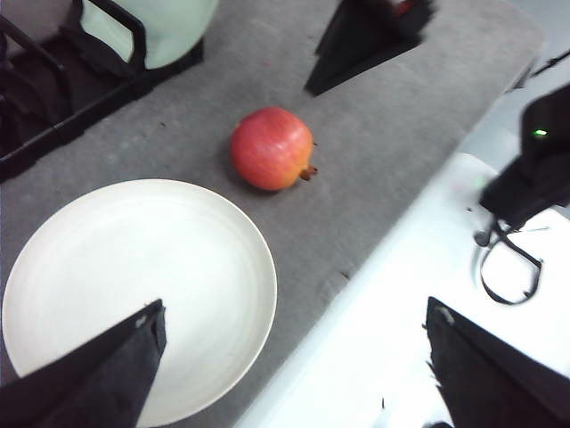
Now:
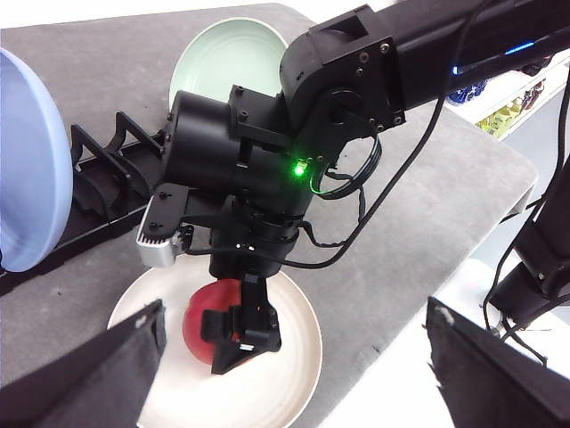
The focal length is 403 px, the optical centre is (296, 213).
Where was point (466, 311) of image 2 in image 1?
[451, 218]
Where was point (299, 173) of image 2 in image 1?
moved
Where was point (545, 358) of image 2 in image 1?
[540, 262]
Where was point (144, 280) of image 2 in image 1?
[53, 229]
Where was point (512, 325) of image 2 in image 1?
[504, 228]
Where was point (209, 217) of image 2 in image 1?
moved
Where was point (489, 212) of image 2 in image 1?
[485, 92]
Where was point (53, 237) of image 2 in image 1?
out of view
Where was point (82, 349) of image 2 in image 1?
on the gripper
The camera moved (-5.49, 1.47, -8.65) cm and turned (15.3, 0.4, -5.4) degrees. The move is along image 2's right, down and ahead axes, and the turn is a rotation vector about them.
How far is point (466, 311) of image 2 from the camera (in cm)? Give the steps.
In image 1: (451, 218)
Lens distortion: small
Corrected for the turn = (451, 218) rotated by (-15.3, -0.4, 5.4) degrees = (448, 344)
Shift in y = 344 - 311 = 33 px
Pixels from centre = 344 - 213 = 131 px
Depth = (focal length * move down - pixels from centre * move ahead) / shift = (403 * 1.47 - 131 * (-8.65)) / 33 = (592.41 - (-1133.15)) / 33 = 1725.56 / 33 = 52.3 cm
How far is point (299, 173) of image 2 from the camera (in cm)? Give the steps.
In image 1: it moved, so can't triangulate
Estimated depth: about 27.4 cm
